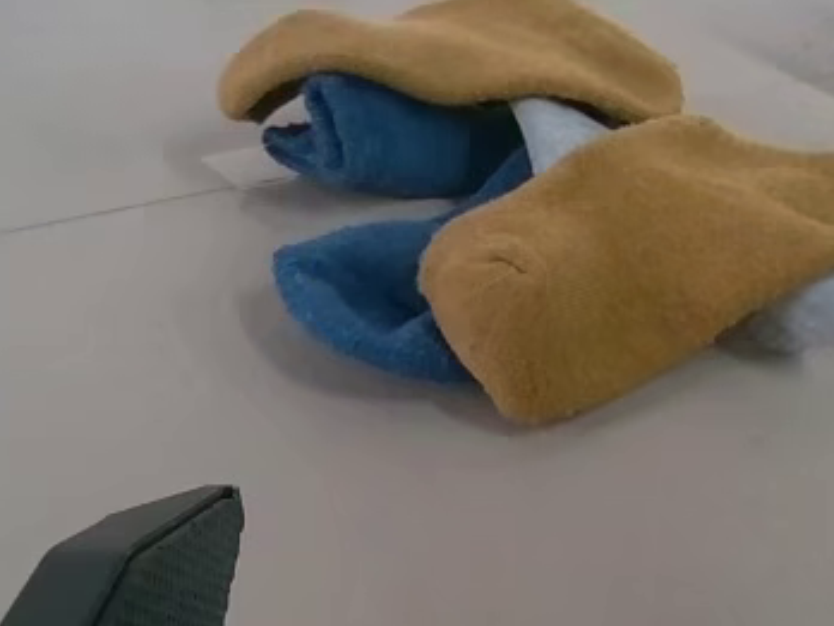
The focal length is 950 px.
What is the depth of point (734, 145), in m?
0.30
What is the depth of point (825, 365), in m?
0.29
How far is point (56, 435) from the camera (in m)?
0.22
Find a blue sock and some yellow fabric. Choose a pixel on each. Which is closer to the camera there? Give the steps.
Blue sock: at (370, 137), depth ≈ 31.1 cm
Yellow fabric: at (569, 291), depth ≈ 24.6 cm
Depths: 24.6 < 31.1
Closer to the camera: yellow fabric
